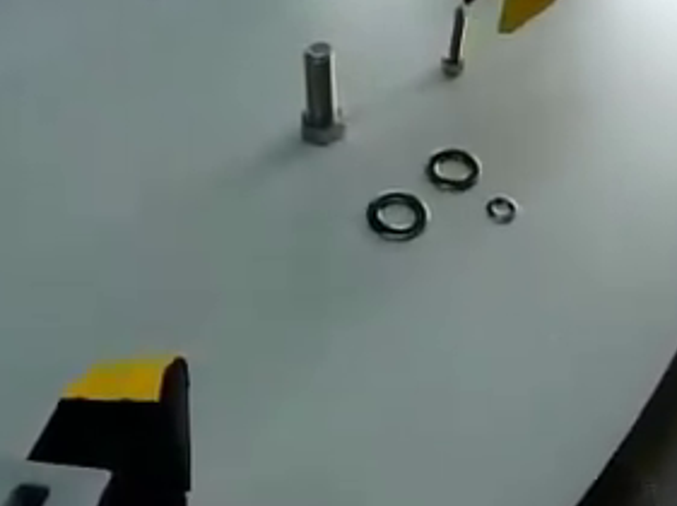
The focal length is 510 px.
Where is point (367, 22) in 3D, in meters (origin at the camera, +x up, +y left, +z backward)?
(0.210, -0.022, -0.434)

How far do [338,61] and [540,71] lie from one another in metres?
0.172

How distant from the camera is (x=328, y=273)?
0.904ft

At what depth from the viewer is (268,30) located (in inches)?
16.87

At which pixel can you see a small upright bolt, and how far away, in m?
(454,56), 0.371 m

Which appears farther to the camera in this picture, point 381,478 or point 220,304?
point 220,304

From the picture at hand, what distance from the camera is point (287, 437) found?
0.223 m

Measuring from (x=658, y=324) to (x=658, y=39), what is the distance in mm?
361

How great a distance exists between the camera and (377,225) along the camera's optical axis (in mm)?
292

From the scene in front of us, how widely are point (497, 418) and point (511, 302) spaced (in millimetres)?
66

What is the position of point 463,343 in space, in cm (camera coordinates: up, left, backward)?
(-4.6, -6.0, -24.7)

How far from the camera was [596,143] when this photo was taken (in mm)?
330

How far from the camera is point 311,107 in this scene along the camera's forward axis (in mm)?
319

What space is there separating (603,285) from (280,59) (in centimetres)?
30.1

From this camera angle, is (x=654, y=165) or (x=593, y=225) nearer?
(x=593, y=225)

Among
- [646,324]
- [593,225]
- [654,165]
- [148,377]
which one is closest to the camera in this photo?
[148,377]

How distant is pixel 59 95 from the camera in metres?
0.380

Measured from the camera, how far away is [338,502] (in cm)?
20.4
